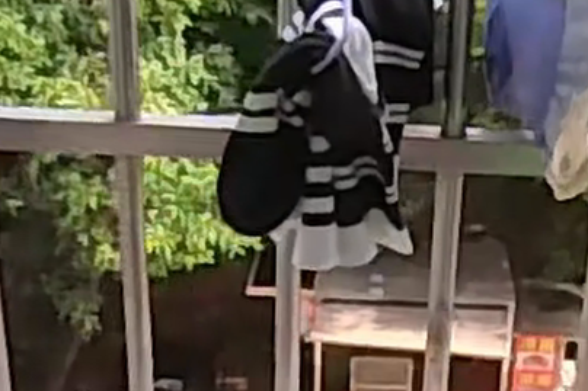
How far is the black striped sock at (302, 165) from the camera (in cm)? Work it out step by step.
Edges: (317, 28), (317, 271)
Physical span ≈ 14.4 cm
Apparent span = 271 - 28 = 243 px
Focal length ≈ 1140 px
Distance from the camera = focal length * physical span / apparent span = 1140 * 14.4 / 243 = 67.6 cm
